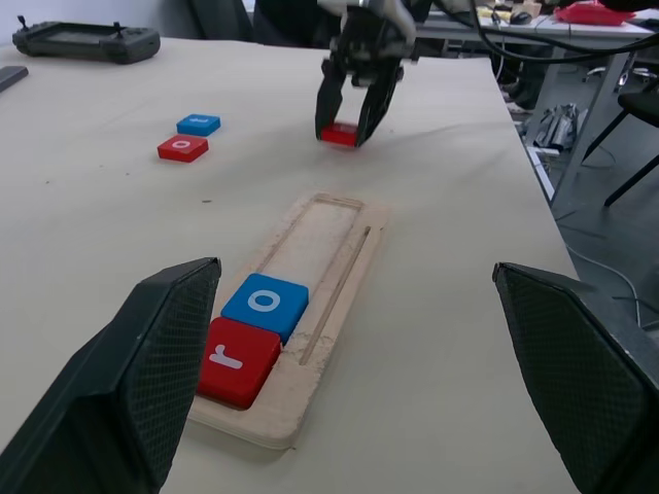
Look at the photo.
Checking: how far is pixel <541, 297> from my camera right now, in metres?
0.082 metres.
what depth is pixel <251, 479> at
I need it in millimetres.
134 millimetres.
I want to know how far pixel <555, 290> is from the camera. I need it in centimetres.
7.7 centimetres.
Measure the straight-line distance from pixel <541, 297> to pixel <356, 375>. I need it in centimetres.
10.2 centimetres.
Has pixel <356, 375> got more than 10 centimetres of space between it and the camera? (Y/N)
Y.
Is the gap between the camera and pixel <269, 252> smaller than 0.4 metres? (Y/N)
Y.
